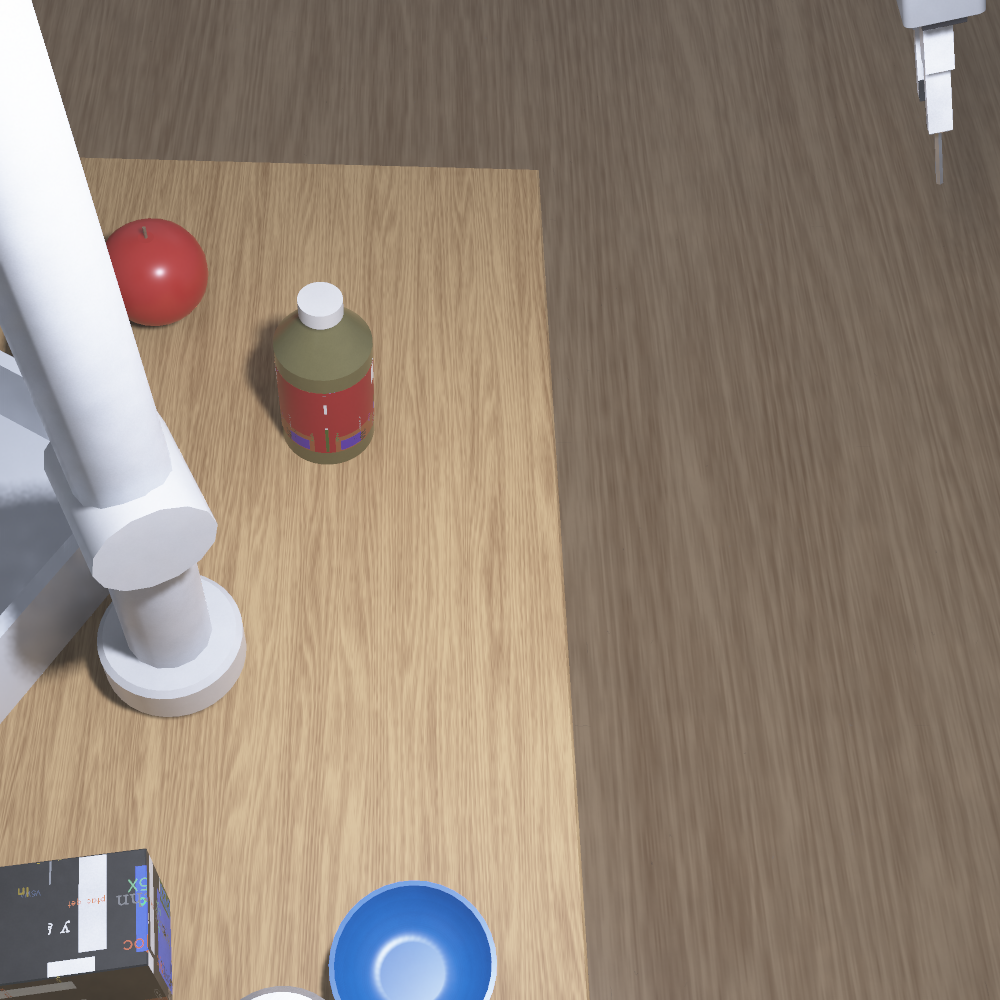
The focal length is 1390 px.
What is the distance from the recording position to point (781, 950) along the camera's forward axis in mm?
1439

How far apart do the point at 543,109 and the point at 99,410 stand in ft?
5.198

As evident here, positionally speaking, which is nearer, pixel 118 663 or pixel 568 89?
pixel 118 663

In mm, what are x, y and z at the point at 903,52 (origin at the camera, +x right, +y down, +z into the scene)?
(652, -723, 2240)

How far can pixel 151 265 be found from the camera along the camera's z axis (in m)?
1.013

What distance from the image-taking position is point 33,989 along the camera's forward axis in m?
0.723

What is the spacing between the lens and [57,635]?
0.903 metres

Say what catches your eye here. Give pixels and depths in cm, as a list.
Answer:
- bottle (325, 377): 92.8 cm

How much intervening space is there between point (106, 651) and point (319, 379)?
0.224 m

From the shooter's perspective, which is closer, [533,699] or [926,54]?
[926,54]

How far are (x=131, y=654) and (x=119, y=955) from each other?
0.708 ft

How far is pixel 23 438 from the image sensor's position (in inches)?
39.52

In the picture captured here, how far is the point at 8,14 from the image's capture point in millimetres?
474

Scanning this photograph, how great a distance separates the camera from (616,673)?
63.03 inches

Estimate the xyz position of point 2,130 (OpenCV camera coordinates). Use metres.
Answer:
(-0.181, -0.134, 0.504)

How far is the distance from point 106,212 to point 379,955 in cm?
64.4

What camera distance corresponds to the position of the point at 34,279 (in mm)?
568

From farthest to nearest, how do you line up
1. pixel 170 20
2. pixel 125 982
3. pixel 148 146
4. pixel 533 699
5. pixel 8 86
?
pixel 170 20 → pixel 148 146 → pixel 533 699 → pixel 125 982 → pixel 8 86
